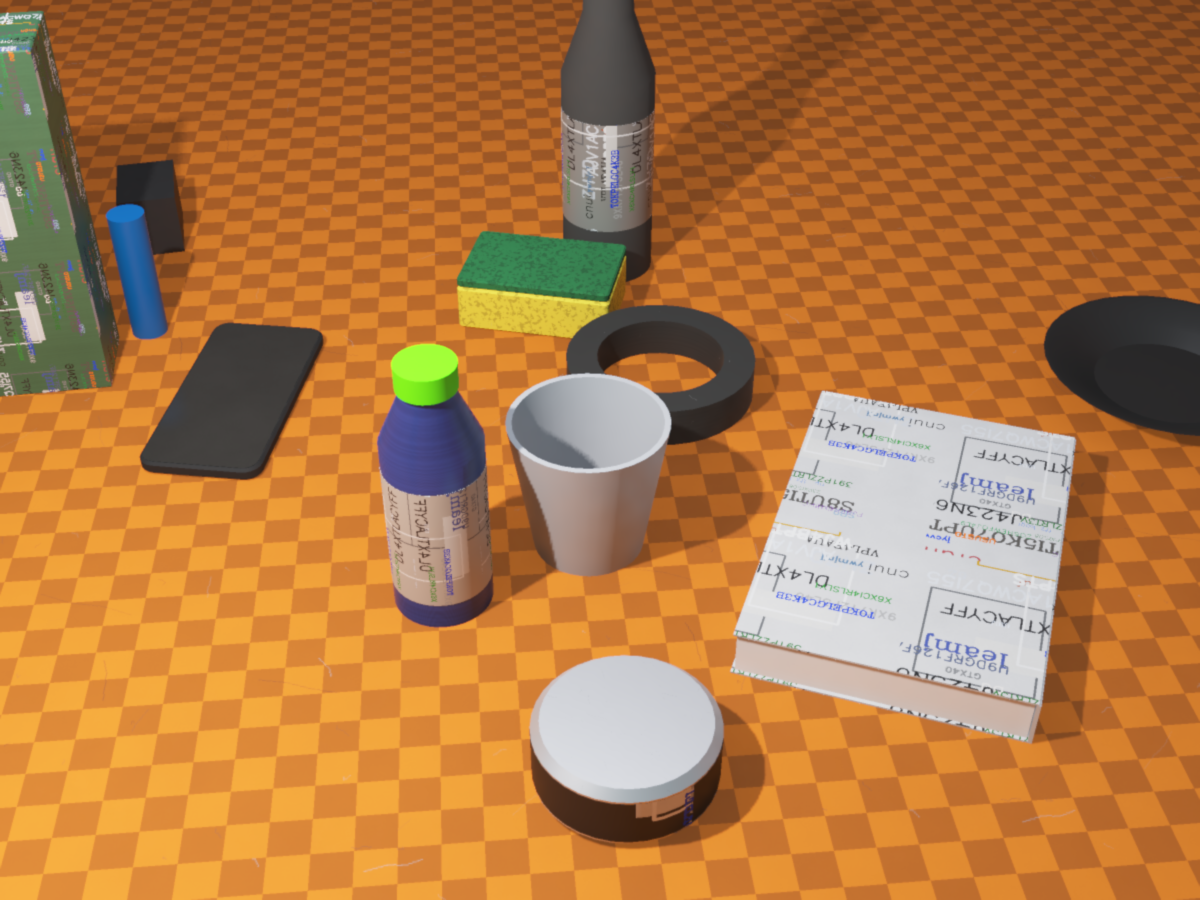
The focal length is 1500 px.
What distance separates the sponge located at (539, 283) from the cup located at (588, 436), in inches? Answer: 6.7 inches
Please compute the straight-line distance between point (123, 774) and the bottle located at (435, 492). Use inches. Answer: 7.4 inches
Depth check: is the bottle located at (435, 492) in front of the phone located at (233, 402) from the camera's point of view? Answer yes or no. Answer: yes
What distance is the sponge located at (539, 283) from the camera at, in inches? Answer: 36.9 inches
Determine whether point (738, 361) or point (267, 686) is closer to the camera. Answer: point (267, 686)
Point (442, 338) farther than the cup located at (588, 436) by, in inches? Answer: 6.1 inches
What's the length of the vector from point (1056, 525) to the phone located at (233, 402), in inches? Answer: 18.5 inches
